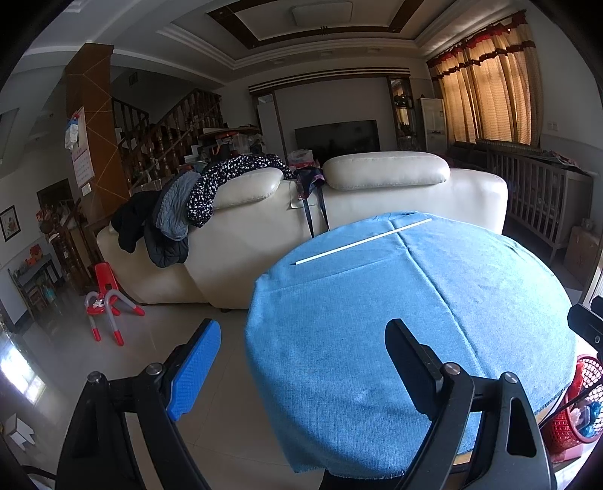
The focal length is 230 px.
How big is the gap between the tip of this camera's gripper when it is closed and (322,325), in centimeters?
33.1

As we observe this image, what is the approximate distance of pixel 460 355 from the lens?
0.987 feet

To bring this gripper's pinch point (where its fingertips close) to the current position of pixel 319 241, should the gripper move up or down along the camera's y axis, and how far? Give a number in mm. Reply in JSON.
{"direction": "up", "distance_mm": 91}

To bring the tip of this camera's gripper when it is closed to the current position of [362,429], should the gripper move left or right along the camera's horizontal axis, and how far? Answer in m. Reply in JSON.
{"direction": "right", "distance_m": 0.083}

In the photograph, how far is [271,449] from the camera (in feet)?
2.225

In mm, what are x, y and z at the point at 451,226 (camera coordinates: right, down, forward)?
(560, -118, 726)

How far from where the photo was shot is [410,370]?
8.3 centimetres

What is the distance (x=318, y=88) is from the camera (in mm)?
3837

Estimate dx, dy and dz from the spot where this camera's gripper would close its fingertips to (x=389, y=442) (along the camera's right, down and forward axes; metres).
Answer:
(0.116, 0.207, 0.084)

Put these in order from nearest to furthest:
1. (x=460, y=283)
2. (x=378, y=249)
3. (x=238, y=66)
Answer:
(x=460, y=283) < (x=378, y=249) < (x=238, y=66)

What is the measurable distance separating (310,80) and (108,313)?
197.26 inches

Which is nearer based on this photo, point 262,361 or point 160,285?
point 262,361

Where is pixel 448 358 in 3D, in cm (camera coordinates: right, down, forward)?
(24.8, 16.8, 30.5)

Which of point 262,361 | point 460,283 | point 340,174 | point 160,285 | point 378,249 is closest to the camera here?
point 262,361

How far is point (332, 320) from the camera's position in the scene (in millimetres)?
451

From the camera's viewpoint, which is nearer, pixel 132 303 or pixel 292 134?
pixel 132 303

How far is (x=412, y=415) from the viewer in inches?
9.46

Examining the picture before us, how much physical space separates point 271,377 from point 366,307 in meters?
0.241

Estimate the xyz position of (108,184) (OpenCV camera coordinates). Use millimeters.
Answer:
(-1721, -665, 1450)

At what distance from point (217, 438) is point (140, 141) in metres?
3.058

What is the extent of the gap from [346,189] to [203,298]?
3.683 feet

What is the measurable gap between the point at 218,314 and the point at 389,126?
4.678 m

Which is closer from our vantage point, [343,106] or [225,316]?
[225,316]

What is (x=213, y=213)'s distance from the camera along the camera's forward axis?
3.204ft

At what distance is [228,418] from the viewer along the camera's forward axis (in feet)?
2.672

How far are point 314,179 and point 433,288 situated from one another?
61.0 centimetres

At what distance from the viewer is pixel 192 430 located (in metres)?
0.747
